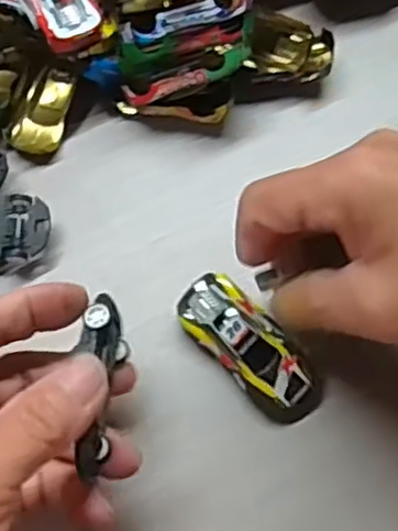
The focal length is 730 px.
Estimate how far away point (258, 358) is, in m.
0.29
